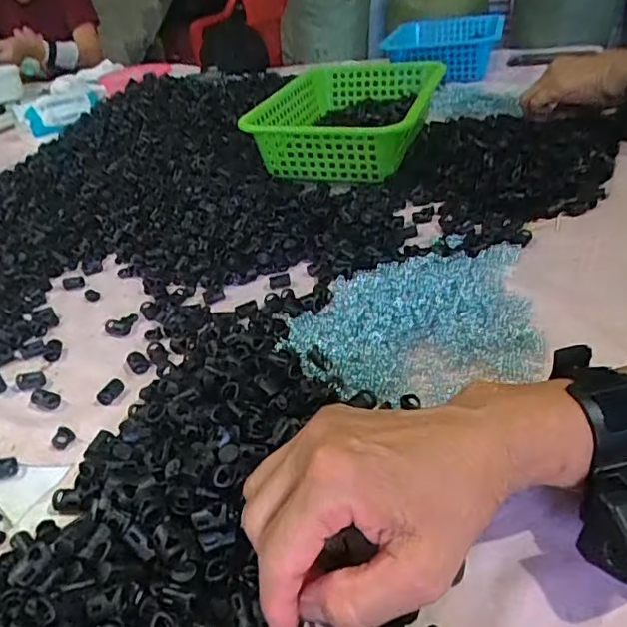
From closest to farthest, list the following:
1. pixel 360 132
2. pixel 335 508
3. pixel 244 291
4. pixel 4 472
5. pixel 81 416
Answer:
pixel 335 508
pixel 4 472
pixel 81 416
pixel 244 291
pixel 360 132

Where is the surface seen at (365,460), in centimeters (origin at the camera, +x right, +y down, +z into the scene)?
(2.1, 6.0, 23.2)

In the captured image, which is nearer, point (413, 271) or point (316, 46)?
point (413, 271)

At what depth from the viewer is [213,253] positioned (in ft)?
1.824

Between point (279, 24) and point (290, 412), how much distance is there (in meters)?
2.039

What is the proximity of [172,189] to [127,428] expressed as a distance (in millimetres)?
341

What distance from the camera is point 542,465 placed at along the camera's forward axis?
0.252 meters

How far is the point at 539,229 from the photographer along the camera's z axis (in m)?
0.544

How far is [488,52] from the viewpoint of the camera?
100.9 cm

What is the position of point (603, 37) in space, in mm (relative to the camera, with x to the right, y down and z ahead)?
(908, -865, 1781)

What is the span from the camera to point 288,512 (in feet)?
0.755

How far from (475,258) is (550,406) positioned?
25.5 centimetres

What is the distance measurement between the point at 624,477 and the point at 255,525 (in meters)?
0.171

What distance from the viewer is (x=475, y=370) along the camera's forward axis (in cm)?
39.4

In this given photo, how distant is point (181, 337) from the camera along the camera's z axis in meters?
0.457

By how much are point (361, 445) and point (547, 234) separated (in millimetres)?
383

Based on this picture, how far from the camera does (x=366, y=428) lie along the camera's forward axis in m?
0.251

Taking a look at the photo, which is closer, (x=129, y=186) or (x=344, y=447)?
(x=344, y=447)

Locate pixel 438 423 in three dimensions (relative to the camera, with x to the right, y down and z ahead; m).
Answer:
(0.057, 0.050, 0.258)

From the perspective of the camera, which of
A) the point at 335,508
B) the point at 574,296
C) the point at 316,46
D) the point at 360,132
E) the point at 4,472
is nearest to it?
the point at 335,508

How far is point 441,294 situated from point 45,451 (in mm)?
310

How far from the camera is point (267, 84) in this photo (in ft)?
3.580

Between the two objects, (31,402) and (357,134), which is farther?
(357,134)
